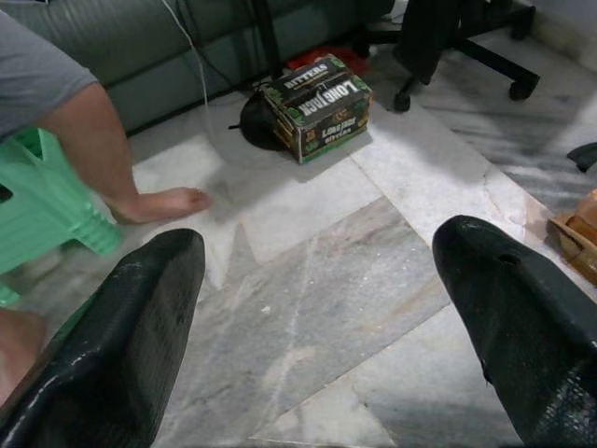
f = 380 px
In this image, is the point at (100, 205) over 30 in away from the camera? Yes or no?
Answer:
yes
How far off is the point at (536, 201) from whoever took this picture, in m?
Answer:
0.882 m
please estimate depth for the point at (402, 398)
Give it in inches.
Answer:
27.5 in
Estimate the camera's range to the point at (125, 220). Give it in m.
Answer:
0.976 m
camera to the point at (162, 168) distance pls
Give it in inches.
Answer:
43.2 in
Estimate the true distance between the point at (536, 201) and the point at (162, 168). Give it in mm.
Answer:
981 mm
